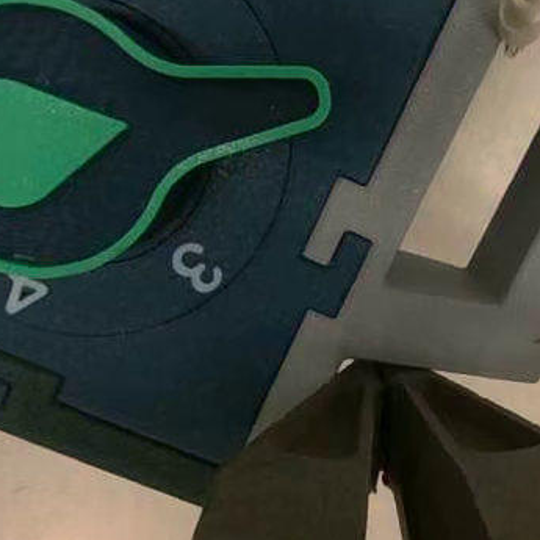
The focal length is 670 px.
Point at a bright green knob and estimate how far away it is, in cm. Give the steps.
Position in the image: (68, 135)
Opposite edges: (3, 207), (48, 93)
Apparent size = √((48 - 3)² + (207 - 93)²) = 123 px
Real size ≈ 2.1 cm
Distance from the camera = focal length · real size / apparent size = 670 · 2.1 / 123 = 11.4 cm
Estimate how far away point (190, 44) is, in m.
0.107
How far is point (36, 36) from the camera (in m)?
0.106
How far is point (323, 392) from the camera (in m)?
0.111
